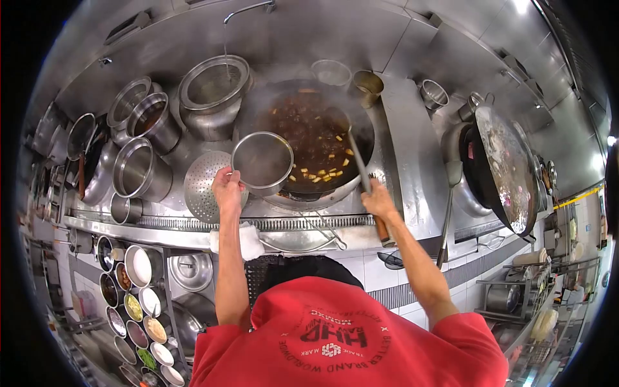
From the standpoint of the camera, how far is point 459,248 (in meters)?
0.718

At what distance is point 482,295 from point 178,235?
273.5cm

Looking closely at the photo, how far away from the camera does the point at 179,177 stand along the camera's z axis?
28.02 inches

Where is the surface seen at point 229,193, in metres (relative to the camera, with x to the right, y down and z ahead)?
(-0.186, 0.009, 0.387)

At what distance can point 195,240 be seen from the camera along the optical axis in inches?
22.40

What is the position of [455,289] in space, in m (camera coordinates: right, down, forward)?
(1.376, 1.007, 1.449)

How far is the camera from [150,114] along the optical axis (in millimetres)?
594

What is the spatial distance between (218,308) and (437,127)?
51.70 inches

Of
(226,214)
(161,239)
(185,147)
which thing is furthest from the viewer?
(185,147)

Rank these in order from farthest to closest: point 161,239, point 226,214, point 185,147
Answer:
1. point 185,147
2. point 161,239
3. point 226,214

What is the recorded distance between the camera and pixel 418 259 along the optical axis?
0.369 m

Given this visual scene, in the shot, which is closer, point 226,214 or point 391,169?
point 226,214

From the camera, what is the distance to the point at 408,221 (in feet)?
2.407

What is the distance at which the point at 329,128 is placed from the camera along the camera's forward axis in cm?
69.1

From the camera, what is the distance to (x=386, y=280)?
1411mm

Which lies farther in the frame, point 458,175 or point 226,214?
point 458,175

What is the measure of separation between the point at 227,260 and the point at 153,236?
48.6cm

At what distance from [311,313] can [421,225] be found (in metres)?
0.633

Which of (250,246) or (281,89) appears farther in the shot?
(281,89)

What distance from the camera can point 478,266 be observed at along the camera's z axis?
60.91 inches

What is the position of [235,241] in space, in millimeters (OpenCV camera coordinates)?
(-179, 112, 390)

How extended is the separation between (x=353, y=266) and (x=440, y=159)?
38.62 inches

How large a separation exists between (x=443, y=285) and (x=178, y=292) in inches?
57.03
